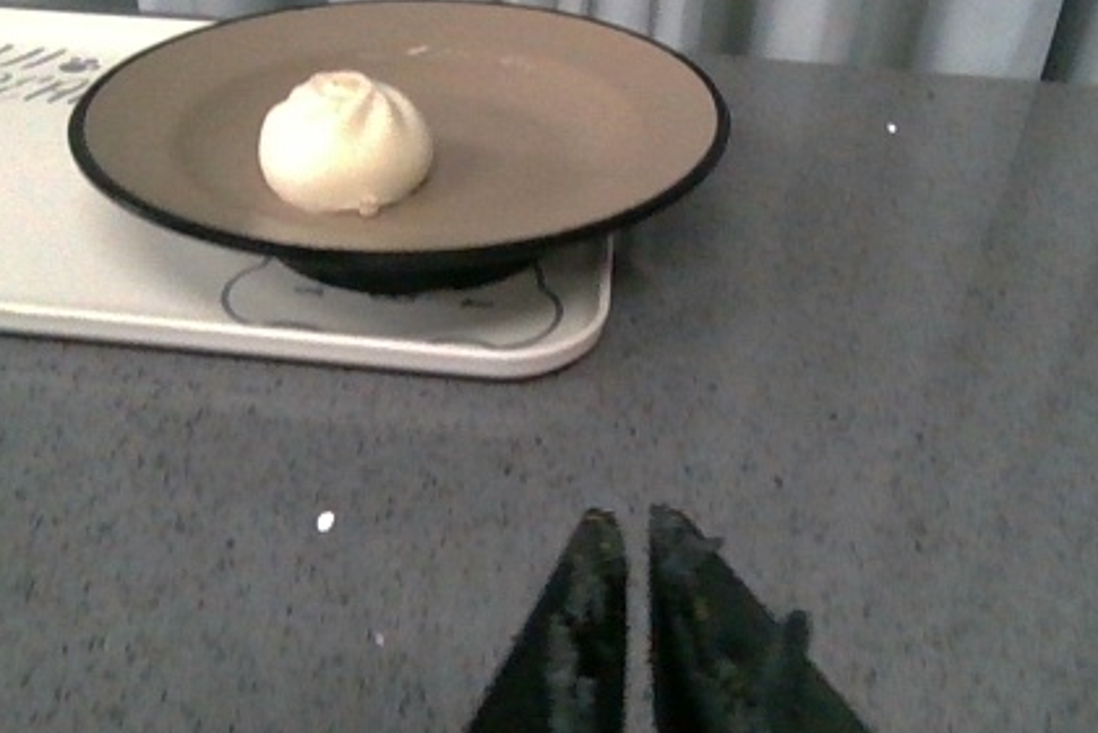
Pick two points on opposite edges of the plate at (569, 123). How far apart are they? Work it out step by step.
True size ≈ 21.1 cm
Edge pixels: (71, 146), (723, 146)
Size in the image = 723 - 71 = 652 px
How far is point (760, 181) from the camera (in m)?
0.451
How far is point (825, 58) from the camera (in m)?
0.585
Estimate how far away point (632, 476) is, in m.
0.283
